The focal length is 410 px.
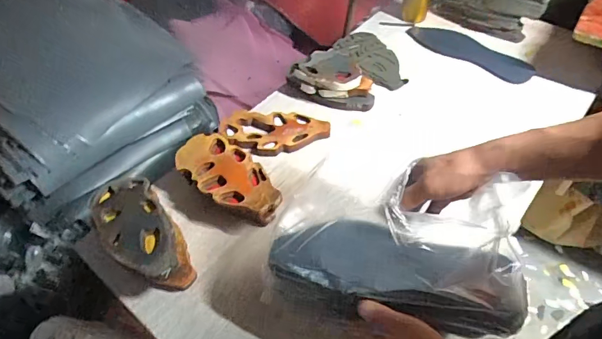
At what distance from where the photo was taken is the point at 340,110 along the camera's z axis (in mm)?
934

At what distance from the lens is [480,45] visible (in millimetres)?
1086

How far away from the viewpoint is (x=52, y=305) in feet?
4.165

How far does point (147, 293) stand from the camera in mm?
676

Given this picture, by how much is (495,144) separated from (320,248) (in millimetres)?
254

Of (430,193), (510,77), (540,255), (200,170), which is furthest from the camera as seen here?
(540,255)

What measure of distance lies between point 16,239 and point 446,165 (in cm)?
150.7

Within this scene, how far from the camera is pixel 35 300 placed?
4.074 ft

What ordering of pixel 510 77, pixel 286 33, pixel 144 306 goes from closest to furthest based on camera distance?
pixel 144 306 → pixel 510 77 → pixel 286 33

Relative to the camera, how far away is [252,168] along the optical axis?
74.0 centimetres

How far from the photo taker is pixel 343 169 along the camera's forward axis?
3.124 feet

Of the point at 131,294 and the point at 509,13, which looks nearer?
the point at 131,294

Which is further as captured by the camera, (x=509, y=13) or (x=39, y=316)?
(x=39, y=316)

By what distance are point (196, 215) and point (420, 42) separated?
96.8 centimetres

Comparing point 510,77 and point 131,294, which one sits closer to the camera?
point 131,294

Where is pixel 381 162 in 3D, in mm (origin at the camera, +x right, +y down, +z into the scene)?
(187, -16, 958)

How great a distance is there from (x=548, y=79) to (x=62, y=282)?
149.7cm

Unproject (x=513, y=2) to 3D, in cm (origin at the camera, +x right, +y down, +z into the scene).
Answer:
(52.8, -41.5, 102.5)

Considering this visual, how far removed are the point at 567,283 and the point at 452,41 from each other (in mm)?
969

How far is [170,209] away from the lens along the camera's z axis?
2.496 feet

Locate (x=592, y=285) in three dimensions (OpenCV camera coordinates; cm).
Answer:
(100.6, 40.0, 142.4)

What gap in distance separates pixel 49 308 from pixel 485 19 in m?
1.510

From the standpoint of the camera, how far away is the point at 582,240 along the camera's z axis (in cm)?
149.6
